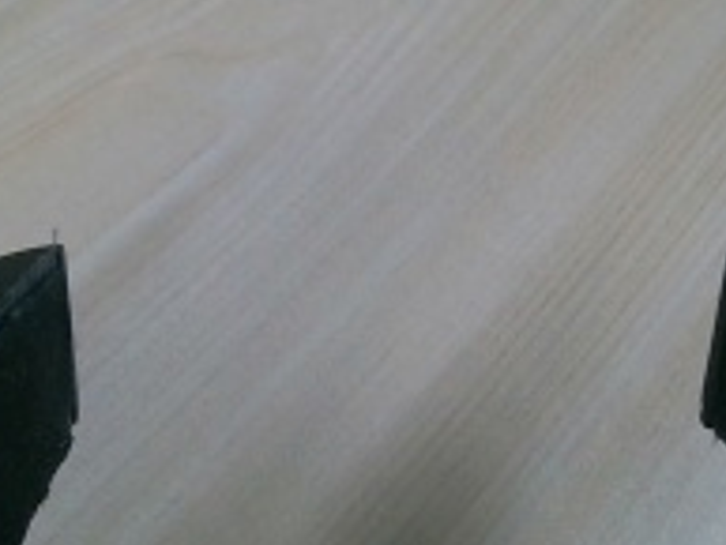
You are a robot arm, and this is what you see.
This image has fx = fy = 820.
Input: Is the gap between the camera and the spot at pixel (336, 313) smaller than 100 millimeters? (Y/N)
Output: N.
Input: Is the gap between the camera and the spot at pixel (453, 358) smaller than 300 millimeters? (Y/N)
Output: Y.
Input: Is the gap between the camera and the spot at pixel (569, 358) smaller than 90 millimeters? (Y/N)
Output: N.
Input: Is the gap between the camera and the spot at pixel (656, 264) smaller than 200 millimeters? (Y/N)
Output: Y.
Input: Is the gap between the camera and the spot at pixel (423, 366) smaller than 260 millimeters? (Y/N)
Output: Y.
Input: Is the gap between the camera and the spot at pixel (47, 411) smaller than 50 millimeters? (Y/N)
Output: N.
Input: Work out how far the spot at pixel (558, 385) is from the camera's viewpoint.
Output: About 149 millimeters.
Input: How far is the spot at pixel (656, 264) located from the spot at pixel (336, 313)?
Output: About 63 millimeters.
